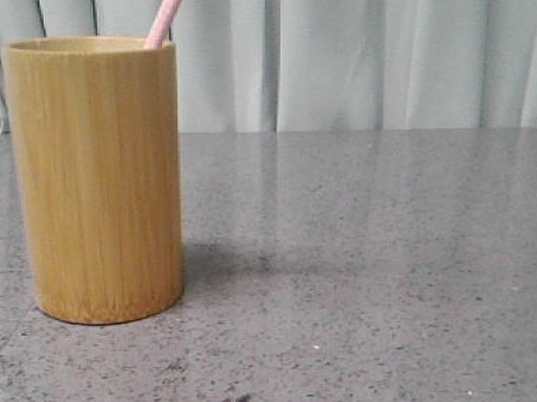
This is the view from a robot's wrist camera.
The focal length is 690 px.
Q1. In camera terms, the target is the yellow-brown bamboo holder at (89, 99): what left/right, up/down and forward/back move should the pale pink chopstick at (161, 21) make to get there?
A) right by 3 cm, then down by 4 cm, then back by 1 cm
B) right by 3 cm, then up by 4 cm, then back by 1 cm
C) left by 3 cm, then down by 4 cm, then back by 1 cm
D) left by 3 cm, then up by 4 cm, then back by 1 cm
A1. C) left by 3 cm, then down by 4 cm, then back by 1 cm

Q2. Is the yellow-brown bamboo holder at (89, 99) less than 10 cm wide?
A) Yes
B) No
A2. A) Yes

